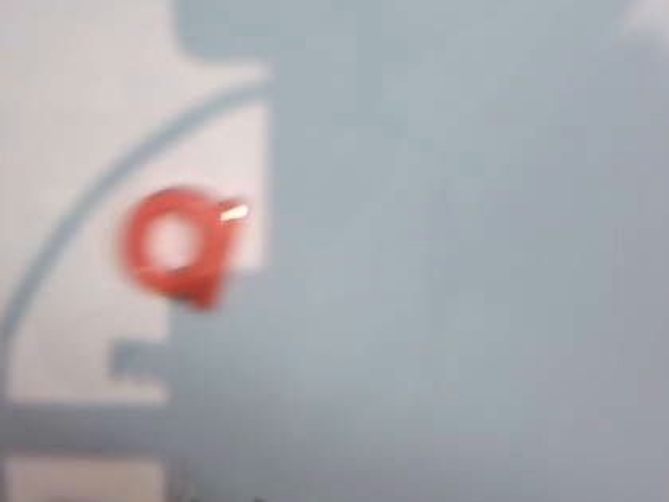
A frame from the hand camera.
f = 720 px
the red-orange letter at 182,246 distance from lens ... 141 mm
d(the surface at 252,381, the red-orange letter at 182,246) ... 32 mm
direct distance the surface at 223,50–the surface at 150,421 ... 77 mm
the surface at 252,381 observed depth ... 149 mm
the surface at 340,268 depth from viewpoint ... 144 mm
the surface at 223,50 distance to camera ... 136 mm
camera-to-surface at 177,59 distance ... 136 mm
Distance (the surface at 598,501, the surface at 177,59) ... 122 mm
